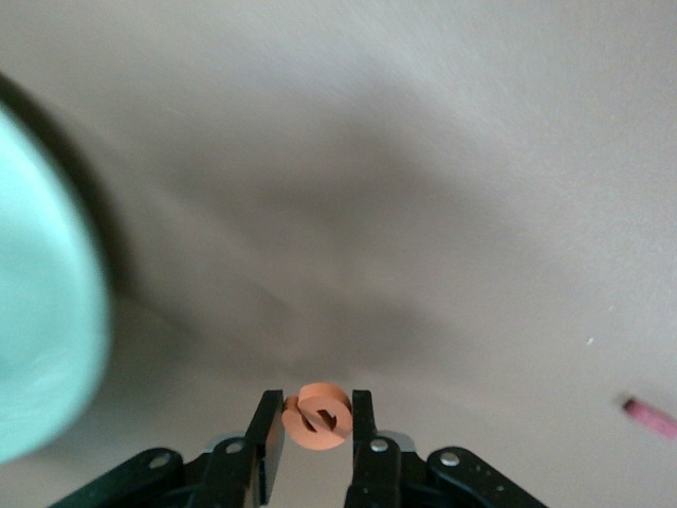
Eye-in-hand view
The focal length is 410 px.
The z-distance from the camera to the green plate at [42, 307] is seventeen centimetres.
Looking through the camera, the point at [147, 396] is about twenty centimetres away.
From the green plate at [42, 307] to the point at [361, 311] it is fourteen centimetres.
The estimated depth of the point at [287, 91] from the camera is fifteen centimetres.
